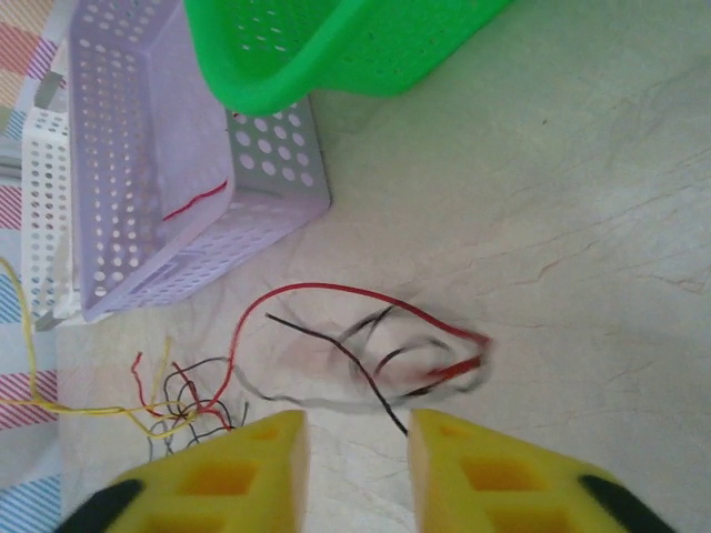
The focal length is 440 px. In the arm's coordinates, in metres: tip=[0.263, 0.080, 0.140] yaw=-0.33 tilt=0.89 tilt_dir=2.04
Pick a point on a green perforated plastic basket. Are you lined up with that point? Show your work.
Green perforated plastic basket: pixel (264, 50)
Where the gripper would land if lowered straight down: (556, 371)
Gap right in the picture ~ -0.115 m
Gap up in the picture ~ 0.167 m
Picture right, in the arm's axes = (cos(yaw), sin(yaw)) = (cos(-0.33), sin(-0.33)) = (0.946, -0.324)
Picture up, in the arm's axes = (-sin(yaw), cos(yaw)) = (0.324, 0.946)
Move = gap right * picture right + gap up * picture up = -0.115 * (0.946, -0.324) + 0.167 * (0.324, 0.946) = (-0.055, 0.195) m
Goal = tip + move = (0.263, 0.080) + (-0.055, 0.195) = (0.208, 0.275) m
Length of the move = sqrt((-0.055)**2 + 0.195**2) = 0.203 m
Lined up (within 0.02 m)? 0.203 >= 0.02, so no
